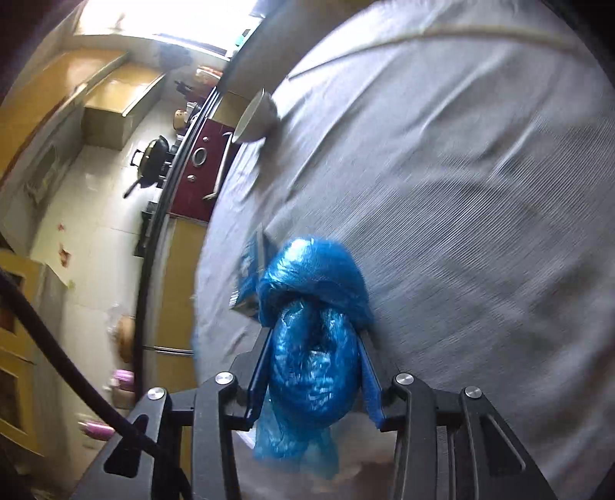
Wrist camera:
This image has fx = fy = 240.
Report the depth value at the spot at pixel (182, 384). Around 52.8 cm
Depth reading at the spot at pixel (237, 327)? Around 30.6 cm
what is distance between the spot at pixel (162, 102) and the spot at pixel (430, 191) Around 231.6 cm
